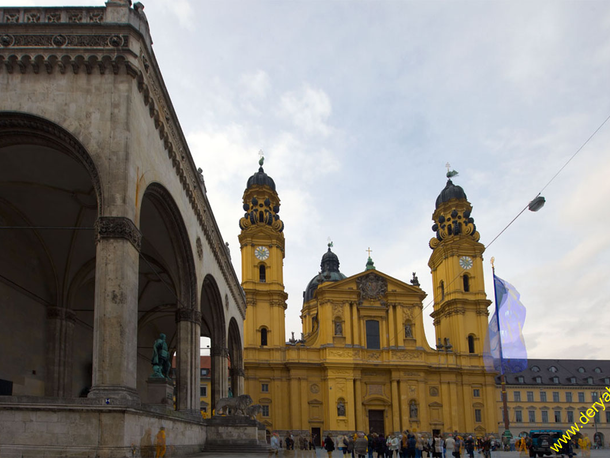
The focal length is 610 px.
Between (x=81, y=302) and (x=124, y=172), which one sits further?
(x=81, y=302)

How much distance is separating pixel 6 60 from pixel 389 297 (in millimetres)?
49034

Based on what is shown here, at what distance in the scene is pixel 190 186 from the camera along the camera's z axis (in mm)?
21530

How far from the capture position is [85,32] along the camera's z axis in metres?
14.2

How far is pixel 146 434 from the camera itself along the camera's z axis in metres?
13.3

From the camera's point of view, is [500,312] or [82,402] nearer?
[82,402]

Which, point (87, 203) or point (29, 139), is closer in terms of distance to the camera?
point (29, 139)

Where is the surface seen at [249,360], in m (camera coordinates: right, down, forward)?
(-4.99, 11.83, 54.64)

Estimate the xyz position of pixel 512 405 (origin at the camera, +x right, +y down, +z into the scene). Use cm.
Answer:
(2618, 2223, 7610)

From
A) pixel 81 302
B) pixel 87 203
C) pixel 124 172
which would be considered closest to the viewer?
pixel 124 172

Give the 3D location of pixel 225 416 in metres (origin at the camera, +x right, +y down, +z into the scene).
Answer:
(-3.12, 7.34, 23.78)

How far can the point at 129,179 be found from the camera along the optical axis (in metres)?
13.7

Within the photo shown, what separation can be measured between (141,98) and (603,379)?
8085cm

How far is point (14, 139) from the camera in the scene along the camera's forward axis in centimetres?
1424

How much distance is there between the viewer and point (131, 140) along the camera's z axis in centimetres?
1390

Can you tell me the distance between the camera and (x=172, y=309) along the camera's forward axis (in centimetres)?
3243

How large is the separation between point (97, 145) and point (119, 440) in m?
6.40

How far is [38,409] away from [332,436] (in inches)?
1719

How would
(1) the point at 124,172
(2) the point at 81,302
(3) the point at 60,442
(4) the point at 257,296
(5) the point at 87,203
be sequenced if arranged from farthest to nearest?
1. (4) the point at 257,296
2. (2) the point at 81,302
3. (5) the point at 87,203
4. (1) the point at 124,172
5. (3) the point at 60,442

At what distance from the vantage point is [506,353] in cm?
2666

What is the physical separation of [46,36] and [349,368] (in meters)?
46.0

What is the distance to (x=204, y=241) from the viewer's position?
24577mm

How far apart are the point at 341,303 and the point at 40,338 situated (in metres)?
38.2
